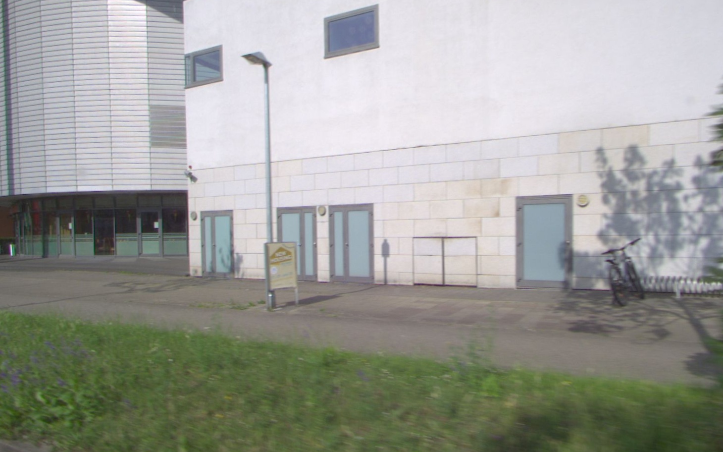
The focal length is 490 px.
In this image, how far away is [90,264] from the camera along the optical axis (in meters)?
22.1

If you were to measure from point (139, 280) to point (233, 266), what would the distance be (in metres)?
2.99

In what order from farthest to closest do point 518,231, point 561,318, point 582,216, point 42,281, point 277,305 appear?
point 42,281 → point 518,231 → point 582,216 → point 277,305 → point 561,318

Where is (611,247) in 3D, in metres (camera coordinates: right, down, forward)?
(5.56, 0.46, 10.58)

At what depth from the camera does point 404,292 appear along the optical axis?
11.7 metres

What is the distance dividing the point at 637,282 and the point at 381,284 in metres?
6.42

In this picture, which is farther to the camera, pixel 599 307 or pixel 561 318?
pixel 599 307

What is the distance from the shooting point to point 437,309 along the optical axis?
29.9 feet

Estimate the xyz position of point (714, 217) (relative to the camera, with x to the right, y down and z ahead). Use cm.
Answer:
(721, -17, 964)

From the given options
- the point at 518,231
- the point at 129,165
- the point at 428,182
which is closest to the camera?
the point at 518,231

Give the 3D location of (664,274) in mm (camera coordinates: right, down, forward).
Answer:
(6464, 1001, 10066)

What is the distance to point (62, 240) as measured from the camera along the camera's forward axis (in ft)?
90.4

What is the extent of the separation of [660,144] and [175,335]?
10031mm

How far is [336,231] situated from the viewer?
14.3 meters

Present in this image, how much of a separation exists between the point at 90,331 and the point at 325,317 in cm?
360

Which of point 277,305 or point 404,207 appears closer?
point 277,305

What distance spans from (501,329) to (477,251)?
5.29 metres

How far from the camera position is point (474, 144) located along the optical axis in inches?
480

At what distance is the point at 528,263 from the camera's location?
37.8 ft

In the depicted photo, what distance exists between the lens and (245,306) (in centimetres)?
988

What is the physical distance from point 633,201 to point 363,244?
22.4 feet

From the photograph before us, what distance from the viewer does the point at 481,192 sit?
476 inches

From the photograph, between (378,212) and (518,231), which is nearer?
(518,231)
